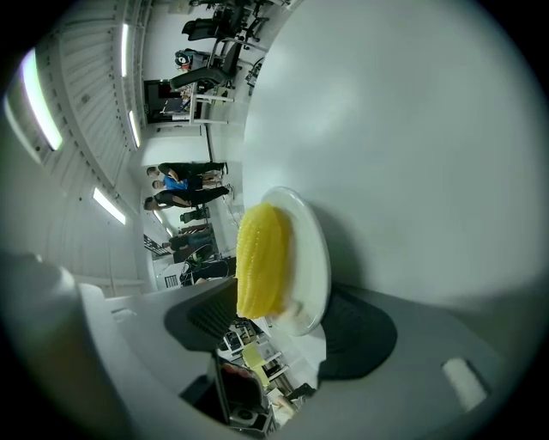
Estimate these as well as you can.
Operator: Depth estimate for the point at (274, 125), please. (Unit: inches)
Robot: 4.2
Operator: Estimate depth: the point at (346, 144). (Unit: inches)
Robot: 2.5
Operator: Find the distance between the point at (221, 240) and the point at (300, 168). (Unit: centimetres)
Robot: 415.5
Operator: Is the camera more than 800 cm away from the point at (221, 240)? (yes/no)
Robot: no
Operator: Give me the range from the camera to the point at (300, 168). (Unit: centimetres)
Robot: 9.7
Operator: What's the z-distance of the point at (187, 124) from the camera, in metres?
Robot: 3.498
